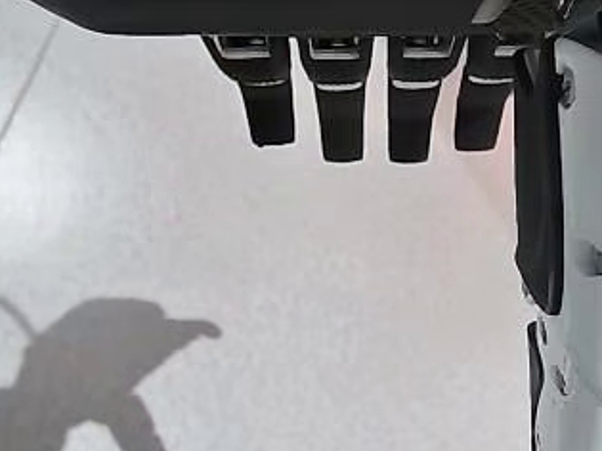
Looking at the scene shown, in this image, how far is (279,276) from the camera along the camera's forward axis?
0.63 meters

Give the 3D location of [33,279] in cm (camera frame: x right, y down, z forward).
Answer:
(-21.8, 4.4, 54.7)

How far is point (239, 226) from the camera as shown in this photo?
2.080 feet

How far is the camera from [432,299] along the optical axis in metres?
0.68

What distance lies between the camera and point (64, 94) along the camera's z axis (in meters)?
0.63

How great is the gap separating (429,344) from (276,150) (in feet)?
0.88

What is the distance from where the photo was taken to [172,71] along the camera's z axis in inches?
26.72

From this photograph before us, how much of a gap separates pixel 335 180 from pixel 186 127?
0.17 m

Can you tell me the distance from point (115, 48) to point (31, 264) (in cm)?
24.7

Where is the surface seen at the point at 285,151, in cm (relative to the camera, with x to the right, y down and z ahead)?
(-1.6, -8.2, 69.0)

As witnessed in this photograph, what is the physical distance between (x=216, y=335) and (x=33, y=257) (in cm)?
16.7

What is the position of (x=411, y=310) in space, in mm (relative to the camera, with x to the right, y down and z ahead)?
(121, 93, 666)

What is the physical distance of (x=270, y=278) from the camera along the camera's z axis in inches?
24.50

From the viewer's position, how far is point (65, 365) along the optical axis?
1.736 ft

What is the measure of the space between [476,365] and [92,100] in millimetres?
483

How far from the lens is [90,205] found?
591 mm

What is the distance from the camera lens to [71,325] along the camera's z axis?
1.778 feet

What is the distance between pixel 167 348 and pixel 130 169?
17.7 centimetres
